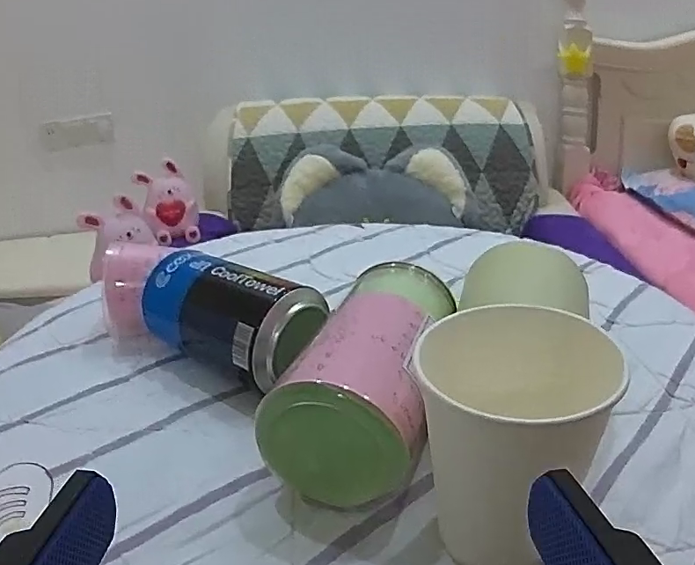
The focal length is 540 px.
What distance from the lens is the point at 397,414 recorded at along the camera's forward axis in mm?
203

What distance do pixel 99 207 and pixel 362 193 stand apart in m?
0.827

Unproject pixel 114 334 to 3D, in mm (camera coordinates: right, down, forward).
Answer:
(-163, 35, 356)

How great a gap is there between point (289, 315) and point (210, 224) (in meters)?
0.830

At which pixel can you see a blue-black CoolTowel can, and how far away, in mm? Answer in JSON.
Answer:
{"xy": [234, 318], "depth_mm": 284}

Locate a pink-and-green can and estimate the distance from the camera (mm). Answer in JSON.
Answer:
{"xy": [348, 401], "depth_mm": 198}

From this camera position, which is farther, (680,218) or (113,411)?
(680,218)

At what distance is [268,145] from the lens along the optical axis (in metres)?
1.131

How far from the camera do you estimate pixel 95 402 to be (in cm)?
29.1

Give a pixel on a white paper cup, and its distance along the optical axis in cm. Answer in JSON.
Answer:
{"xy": [511, 436], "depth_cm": 14.4}

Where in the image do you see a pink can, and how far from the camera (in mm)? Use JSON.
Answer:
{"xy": [124, 291], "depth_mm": 339}

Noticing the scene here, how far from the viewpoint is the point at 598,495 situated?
21.1cm

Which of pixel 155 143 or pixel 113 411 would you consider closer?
pixel 113 411

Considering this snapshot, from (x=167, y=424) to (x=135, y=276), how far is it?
4.40 inches

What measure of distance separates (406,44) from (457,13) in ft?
0.480

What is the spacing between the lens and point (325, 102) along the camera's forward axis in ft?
3.917

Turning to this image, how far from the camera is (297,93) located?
126.1 cm

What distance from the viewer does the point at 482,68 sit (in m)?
1.204

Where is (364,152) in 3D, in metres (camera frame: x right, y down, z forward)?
(0.037, -0.271, 1.114)

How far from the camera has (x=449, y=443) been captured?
159 millimetres

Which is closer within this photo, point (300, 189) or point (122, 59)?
point (300, 189)
